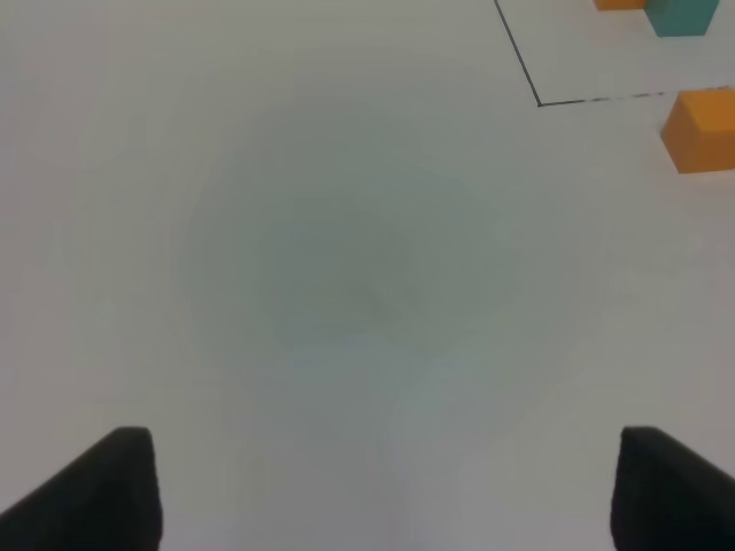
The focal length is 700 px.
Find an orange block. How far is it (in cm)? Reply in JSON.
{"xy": [697, 134], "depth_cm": 46.3}
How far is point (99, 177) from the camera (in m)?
0.479
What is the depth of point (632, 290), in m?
0.428
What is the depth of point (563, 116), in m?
0.519
